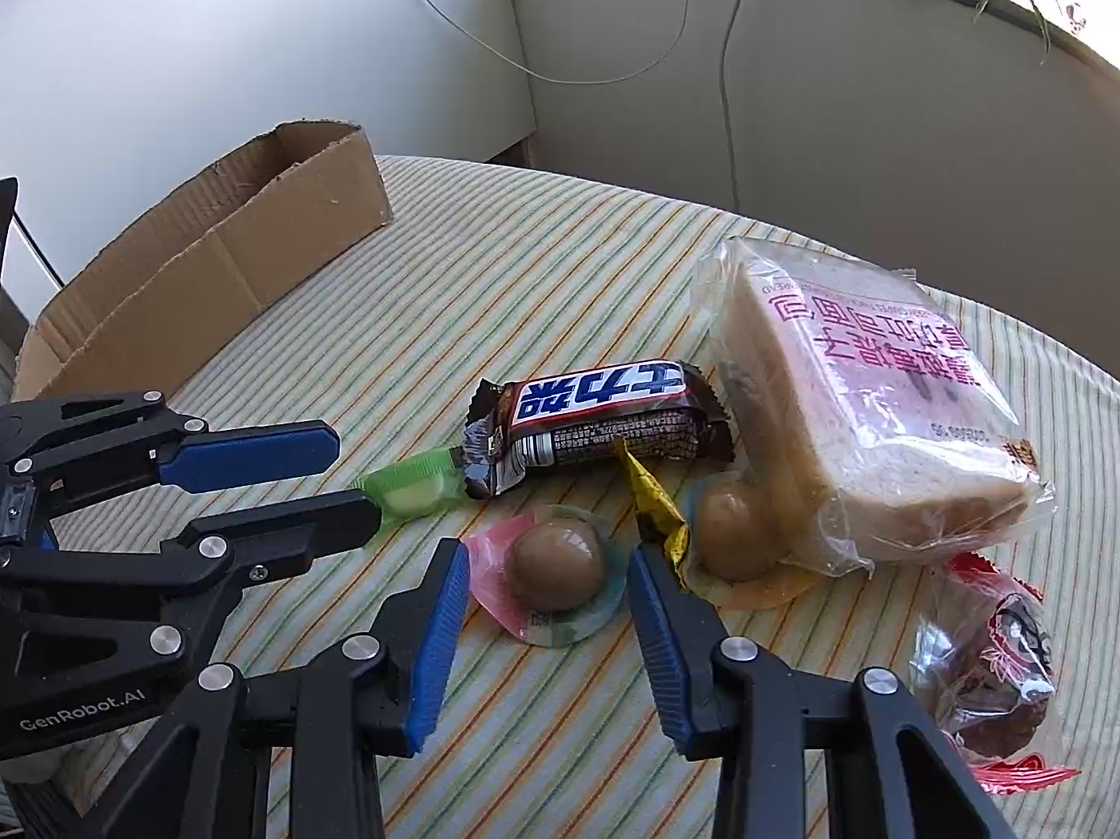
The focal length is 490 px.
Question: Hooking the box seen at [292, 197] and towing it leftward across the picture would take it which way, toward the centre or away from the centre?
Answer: away from the centre

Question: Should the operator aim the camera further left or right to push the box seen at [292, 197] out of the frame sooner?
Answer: right

